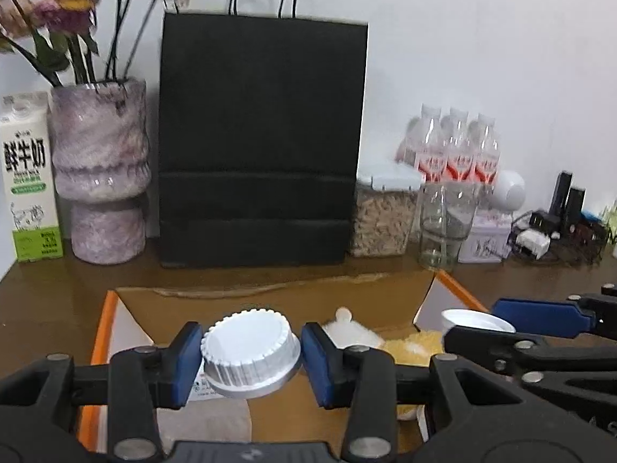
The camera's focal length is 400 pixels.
Operator: What's the minimum gripper opening that fits around the black paper bag in inches? No need to be exact.
Robot: About 10 in across.
Operator: Which has the larger depth value, the white ribbed cap or the milk carton?
Robot: The milk carton is further away.
Operator: Please report the distance between the lens and the black paper bag. Report lengths in inches. No need to be exact.
Robot: Roughly 19 in.
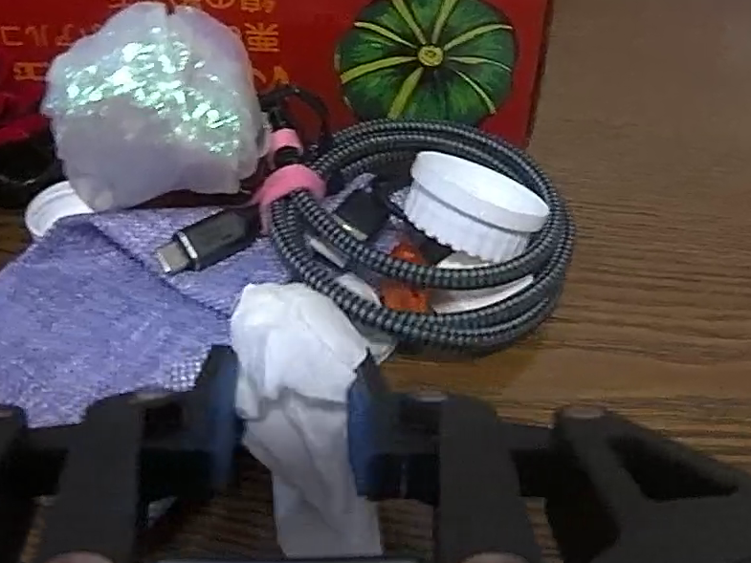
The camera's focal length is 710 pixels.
Operator: What's the minimum gripper opening that fits around the iridescent bag in inches? No need to be exact.
Robot: About 2 in across.
Operator: Which has the larger depth value, the red cardboard box or the crumpled white tissue?
Robot: The red cardboard box is further away.
Operator: Please report the distance between the lens and the purple pouch. Report lengths in inches. No need to be exact.
Robot: Roughly 7 in.
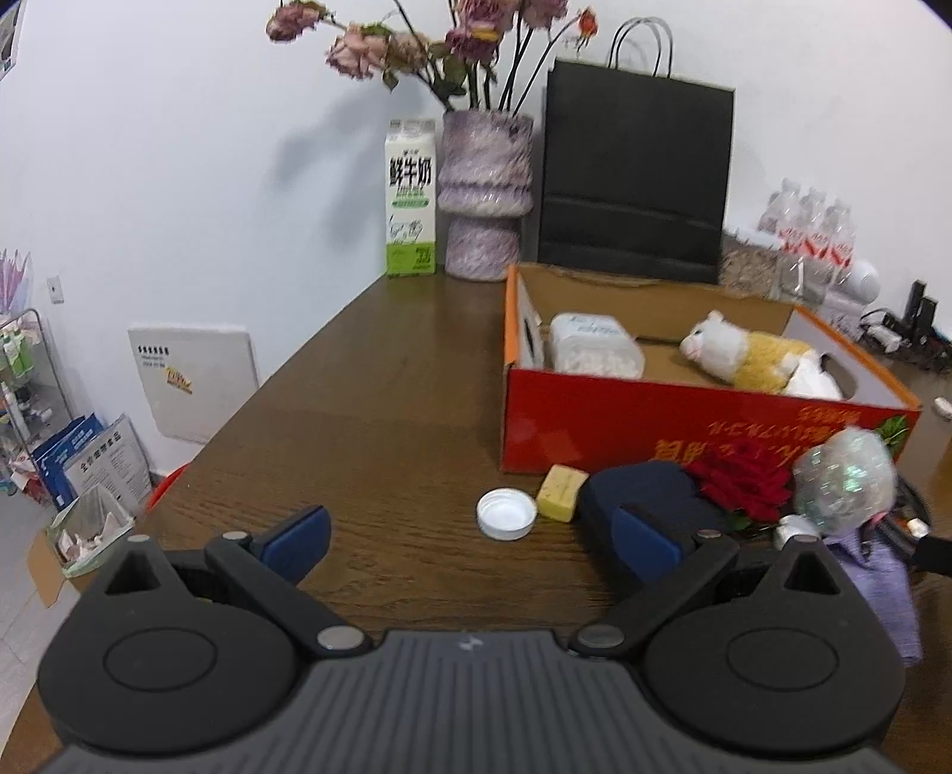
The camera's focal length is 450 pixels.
Operator: Which has the larger depth value, the milk carton or the yellow block?
Robot: The milk carton is further away.
Operator: Please report the distance between the lens and the white cap. Report lengths in inches. No need to be exact.
Robot: Roughly 9 in.
